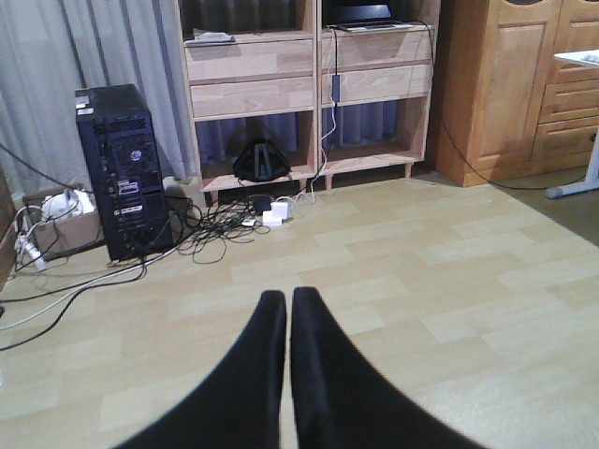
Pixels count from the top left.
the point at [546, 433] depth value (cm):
110
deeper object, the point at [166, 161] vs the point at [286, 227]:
point at [166, 161]
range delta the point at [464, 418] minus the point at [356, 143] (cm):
-151
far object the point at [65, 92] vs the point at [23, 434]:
point at [65, 92]
